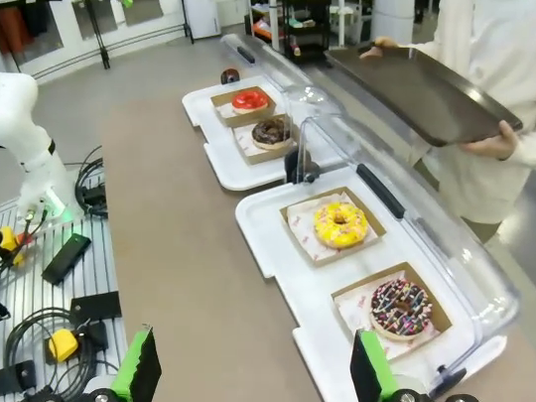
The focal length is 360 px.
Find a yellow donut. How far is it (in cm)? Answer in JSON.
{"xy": [339, 222], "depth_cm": 61.6}
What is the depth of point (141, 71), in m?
3.155
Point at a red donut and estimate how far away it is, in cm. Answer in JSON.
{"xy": [247, 101], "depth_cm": 88.6}
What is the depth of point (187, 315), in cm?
55.5
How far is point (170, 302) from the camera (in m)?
0.574
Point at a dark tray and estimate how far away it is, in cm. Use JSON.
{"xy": [443, 106], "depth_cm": 56.4}
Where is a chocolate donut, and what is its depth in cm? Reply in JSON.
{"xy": [401, 305], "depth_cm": 48.4}
